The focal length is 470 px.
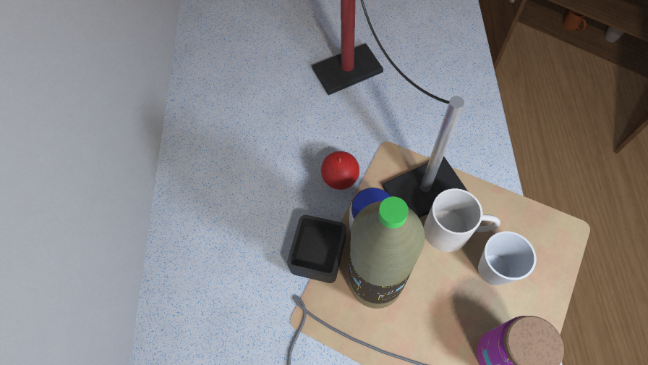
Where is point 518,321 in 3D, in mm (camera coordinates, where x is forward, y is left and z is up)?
(598, -248, -177)

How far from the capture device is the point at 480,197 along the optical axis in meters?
0.82

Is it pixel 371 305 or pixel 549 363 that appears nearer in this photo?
pixel 549 363

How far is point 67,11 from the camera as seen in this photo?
60.0cm

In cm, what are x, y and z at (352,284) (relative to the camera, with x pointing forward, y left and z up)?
(71.1, -4.3, -15.5)

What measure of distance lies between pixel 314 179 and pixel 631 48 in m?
1.79

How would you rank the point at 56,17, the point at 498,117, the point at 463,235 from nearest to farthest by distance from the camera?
the point at 56,17
the point at 463,235
the point at 498,117

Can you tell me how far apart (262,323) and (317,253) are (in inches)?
5.60

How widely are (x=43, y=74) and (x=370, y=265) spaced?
0.44 m

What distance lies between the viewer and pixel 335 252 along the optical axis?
31.10 inches

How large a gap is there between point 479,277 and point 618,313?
105.9 centimetres

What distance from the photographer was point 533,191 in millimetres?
1708

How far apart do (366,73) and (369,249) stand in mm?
497

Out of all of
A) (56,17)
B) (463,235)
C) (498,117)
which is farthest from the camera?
(498,117)

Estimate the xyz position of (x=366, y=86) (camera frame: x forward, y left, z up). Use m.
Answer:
(0.941, -0.085, 0.192)

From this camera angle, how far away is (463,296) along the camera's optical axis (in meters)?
0.75

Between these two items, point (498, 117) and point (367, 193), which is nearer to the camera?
point (367, 193)

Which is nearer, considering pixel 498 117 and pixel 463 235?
pixel 463 235

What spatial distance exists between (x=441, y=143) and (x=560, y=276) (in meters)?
0.31

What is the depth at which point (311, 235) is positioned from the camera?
2.638ft

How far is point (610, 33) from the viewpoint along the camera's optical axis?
1.94 meters

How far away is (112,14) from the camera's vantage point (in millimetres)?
724

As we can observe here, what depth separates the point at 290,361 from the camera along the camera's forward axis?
2.356 ft
